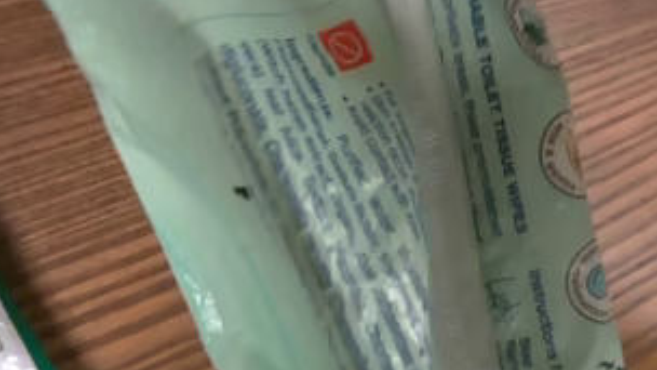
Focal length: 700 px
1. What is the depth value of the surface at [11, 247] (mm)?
175 mm
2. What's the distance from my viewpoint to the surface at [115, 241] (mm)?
184 mm
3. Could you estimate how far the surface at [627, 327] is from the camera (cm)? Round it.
26 cm
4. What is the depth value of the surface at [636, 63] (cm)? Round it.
26 cm
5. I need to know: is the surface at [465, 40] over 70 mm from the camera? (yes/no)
yes
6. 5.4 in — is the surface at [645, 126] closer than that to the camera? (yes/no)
no
